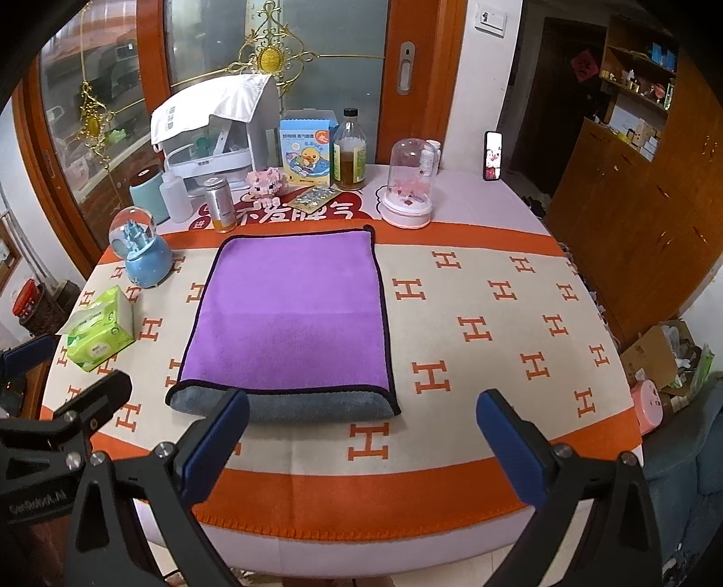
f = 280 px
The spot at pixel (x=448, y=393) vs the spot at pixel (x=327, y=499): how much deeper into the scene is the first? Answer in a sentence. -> The spot at pixel (x=448, y=393) sits deeper in the scene than the spot at pixel (x=327, y=499), by 8.5 centimetres.
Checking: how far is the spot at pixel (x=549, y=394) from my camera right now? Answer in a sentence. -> The spot at pixel (x=549, y=394) lies at roughly 33.2 centimetres from the camera.
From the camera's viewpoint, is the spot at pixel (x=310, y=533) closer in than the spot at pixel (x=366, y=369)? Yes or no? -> Yes
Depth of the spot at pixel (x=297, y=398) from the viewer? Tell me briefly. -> The depth of the spot at pixel (x=297, y=398) is 30.8 centimetres.
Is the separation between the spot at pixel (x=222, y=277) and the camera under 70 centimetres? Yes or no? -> Yes
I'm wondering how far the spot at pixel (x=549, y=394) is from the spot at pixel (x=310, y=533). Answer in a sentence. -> The spot at pixel (x=310, y=533) and the spot at pixel (x=549, y=394) are 37.2 centimetres apart.
